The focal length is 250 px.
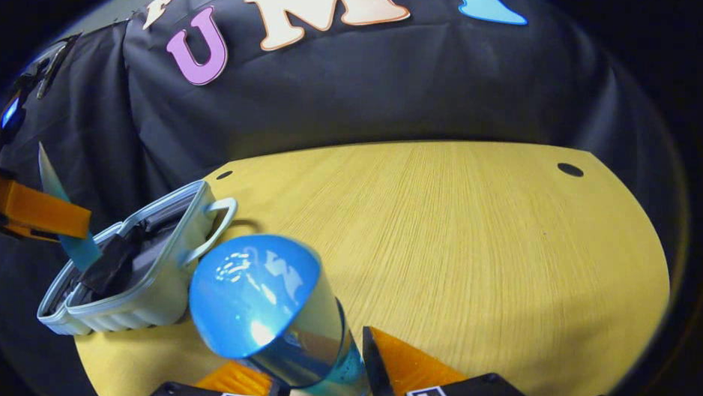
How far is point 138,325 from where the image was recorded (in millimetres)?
152

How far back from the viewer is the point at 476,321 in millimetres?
148

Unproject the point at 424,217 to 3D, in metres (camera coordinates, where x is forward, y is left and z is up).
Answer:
(0.285, -0.089, -0.024)

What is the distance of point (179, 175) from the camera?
3.066 ft

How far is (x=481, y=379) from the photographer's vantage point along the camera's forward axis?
0.056 meters

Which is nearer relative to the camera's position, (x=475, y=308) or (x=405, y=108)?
(x=475, y=308)

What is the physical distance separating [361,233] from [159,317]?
0.843 ft

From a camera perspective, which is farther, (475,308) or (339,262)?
(339,262)

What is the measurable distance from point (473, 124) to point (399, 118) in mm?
170

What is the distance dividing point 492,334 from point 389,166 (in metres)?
0.357

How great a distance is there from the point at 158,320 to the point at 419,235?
0.307 meters

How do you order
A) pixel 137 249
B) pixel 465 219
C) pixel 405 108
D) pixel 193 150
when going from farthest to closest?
1. pixel 193 150
2. pixel 405 108
3. pixel 137 249
4. pixel 465 219

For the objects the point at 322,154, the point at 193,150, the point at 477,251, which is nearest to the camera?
the point at 477,251

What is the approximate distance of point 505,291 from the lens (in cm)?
16.4

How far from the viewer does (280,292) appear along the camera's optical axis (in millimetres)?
55

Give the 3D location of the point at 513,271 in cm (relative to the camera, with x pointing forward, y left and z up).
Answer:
(18.0, -15.5, -7.0)

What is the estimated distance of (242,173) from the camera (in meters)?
0.641

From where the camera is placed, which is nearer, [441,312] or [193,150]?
[441,312]

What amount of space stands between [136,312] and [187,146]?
89.0cm

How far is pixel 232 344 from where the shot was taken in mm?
45

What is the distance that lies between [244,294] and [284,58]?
0.634 m

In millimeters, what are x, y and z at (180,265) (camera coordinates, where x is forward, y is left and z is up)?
(218, 198, -82)

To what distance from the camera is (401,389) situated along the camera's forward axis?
0.208 feet
